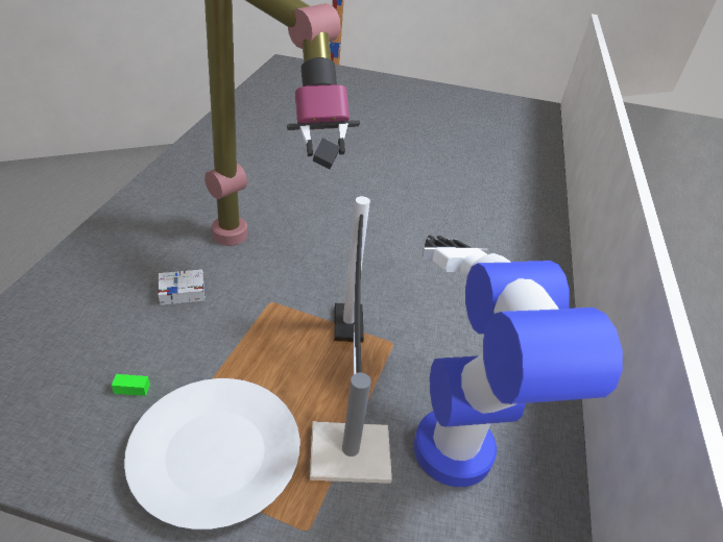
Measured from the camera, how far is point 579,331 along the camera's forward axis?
1.885ft

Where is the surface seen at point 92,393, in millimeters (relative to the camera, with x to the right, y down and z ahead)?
(-467, 212, 937)

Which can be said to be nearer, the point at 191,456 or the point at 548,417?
the point at 191,456

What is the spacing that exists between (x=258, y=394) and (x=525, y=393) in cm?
52.2

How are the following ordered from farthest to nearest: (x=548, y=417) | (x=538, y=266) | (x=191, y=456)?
(x=548, y=417) > (x=191, y=456) > (x=538, y=266)

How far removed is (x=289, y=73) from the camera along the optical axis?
2.153m

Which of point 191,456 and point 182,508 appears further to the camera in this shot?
point 191,456

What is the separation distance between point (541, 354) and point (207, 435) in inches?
22.78

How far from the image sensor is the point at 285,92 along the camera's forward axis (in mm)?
2010

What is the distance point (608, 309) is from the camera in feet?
3.351

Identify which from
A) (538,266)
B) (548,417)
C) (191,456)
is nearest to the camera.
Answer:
(538,266)

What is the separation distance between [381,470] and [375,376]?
202 mm

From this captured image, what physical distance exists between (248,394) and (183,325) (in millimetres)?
232

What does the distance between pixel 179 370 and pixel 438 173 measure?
0.981m

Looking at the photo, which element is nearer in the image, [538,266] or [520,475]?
[538,266]

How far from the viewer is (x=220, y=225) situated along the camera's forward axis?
4.196ft

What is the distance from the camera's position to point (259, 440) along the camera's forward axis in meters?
0.895

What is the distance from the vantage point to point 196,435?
2.922 feet

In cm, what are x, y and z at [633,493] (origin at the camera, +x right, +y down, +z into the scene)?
(36.0, 29.5, 73.8)

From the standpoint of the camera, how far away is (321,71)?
0.941 m

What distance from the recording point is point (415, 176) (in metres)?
1.624

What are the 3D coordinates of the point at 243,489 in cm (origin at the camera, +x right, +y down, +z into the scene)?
(-17.9, 33.2, 82.6)

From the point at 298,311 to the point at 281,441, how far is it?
321 millimetres
